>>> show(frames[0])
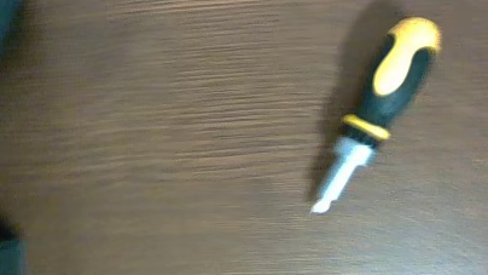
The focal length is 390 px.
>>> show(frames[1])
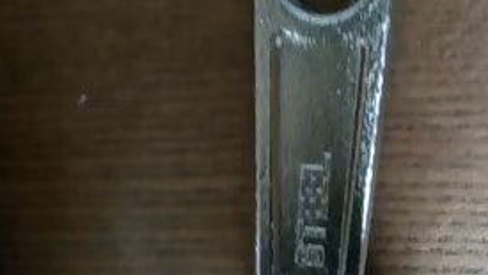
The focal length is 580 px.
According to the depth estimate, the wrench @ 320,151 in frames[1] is 8 cm from the camera.
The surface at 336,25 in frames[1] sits 8 cm from the camera.
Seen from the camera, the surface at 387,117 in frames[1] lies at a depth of 8 cm.
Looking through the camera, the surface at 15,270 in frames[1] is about 10 cm away.
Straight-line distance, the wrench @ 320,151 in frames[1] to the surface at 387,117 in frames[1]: 1 cm.
